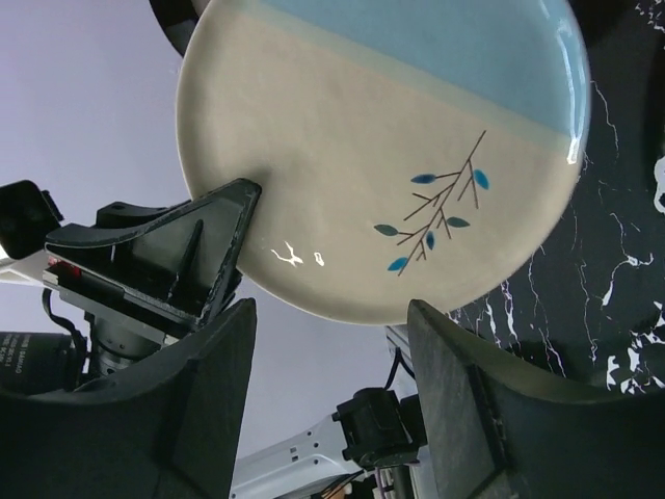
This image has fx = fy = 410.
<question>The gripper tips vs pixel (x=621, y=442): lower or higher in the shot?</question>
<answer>higher</answer>
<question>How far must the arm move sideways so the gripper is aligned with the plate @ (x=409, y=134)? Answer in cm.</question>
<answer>right by 3.6 centimeters</answer>
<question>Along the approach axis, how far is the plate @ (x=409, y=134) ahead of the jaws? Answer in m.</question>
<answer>0.081 meters</answer>
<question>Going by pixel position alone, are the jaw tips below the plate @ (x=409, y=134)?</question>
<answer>yes</answer>
